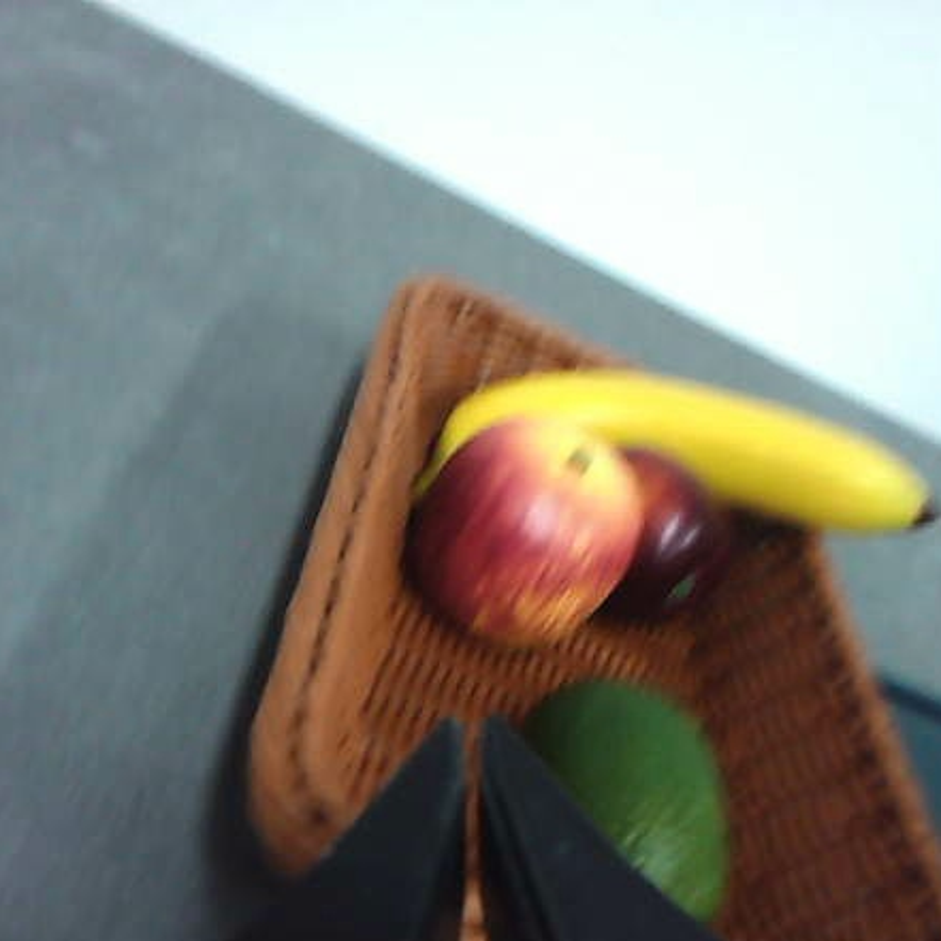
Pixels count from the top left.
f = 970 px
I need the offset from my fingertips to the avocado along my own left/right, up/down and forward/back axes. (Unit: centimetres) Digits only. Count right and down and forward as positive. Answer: +4.1, +7.6, +9.6
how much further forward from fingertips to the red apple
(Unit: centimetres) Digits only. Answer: 16.9
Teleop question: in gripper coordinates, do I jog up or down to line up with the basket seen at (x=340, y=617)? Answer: down
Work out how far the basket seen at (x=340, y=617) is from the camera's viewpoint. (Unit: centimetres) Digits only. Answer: 22.9
